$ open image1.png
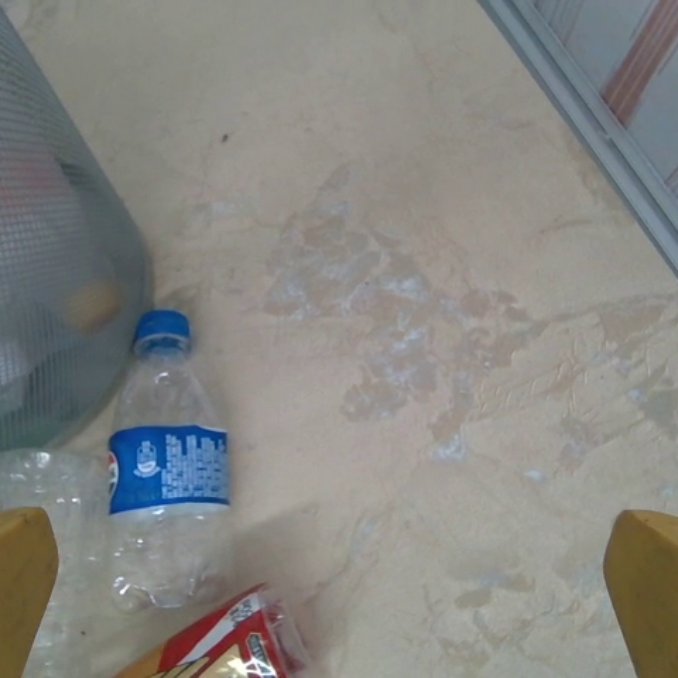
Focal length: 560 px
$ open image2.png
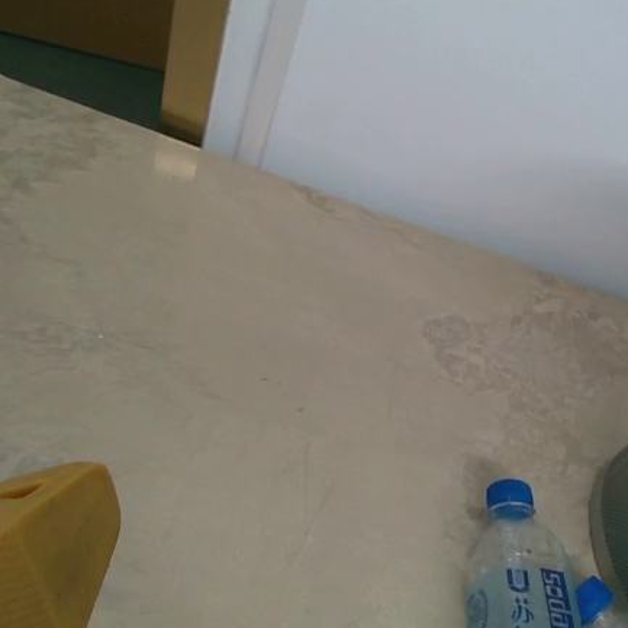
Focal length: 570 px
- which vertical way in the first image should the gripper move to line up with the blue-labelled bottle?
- Down.
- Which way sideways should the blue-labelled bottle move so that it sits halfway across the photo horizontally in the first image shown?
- Right.
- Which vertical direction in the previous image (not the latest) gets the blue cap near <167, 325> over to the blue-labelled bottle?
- Down.
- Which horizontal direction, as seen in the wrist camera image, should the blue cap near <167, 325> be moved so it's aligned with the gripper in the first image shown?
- Right.
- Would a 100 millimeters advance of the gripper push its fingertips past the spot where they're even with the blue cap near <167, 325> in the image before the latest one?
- No.
